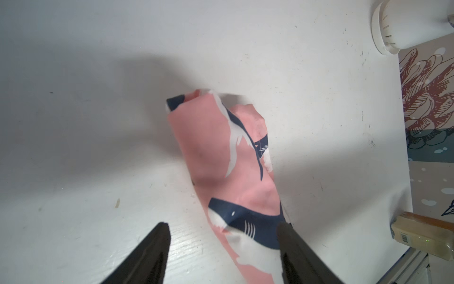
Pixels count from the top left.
Find the gripper displacement, left-right and up-down in the camera view, that aligns it with the fabric at (230,142). Answer: right by 0 centimetres / up by 3 centimetres
How far ahead of your fingertips is the fabric at (230,142), counting only the way the gripper faces? Answer: ~5 centimetres
